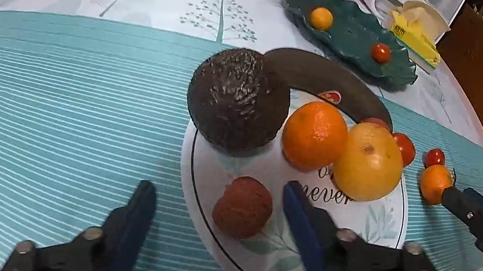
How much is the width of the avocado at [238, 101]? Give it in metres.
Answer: Around 0.057 metres.
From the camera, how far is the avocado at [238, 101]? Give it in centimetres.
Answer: Around 12.4 centimetres.
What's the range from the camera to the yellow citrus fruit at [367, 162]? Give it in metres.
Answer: Around 0.132 metres.
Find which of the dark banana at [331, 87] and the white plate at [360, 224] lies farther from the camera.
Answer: The dark banana.
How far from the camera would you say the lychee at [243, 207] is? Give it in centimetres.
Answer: Around 11.4 centimetres.
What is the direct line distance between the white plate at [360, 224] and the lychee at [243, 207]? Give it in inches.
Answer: Around 4.1 inches.
